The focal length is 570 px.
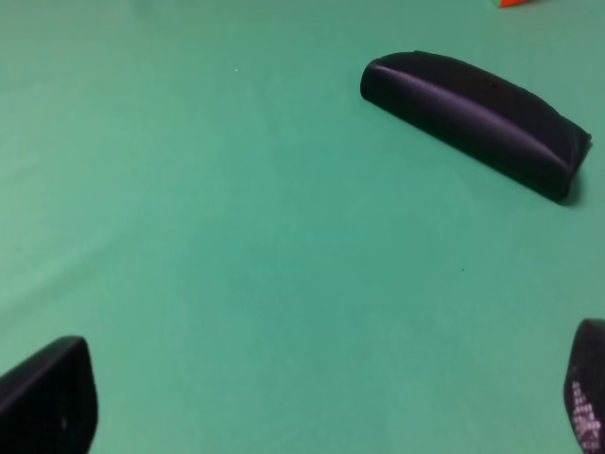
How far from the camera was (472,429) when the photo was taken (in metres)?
0.333

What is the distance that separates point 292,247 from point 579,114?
0.840 feet

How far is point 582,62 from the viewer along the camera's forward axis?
1.615ft

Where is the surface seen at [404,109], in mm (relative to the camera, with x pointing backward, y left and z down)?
(-455, -81, -91)

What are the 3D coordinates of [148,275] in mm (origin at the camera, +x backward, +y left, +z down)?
(-392, 104, 35)

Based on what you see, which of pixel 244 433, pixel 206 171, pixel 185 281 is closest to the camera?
pixel 244 433

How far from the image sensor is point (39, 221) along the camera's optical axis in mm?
419

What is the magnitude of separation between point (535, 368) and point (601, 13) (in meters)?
0.354

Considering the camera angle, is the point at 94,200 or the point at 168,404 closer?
the point at 168,404

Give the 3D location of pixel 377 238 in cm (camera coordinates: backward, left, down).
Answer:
(-40.4, -5.4, 1.0)

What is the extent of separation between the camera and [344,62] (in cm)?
50.2

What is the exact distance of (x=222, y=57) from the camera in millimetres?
510

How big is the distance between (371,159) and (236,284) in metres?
0.144

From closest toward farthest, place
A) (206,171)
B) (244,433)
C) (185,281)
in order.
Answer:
(244,433)
(185,281)
(206,171)

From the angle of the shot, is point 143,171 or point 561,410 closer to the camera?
point 561,410

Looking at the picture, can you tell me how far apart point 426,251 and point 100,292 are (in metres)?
0.222

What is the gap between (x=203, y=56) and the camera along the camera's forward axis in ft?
1.677

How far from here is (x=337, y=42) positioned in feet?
1.694

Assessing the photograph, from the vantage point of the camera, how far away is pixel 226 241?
0.406m

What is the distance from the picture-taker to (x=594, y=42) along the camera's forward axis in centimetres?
50.6

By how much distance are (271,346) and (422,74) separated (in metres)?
0.235

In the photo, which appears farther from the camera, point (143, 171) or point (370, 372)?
point (143, 171)

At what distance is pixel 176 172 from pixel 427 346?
224 mm
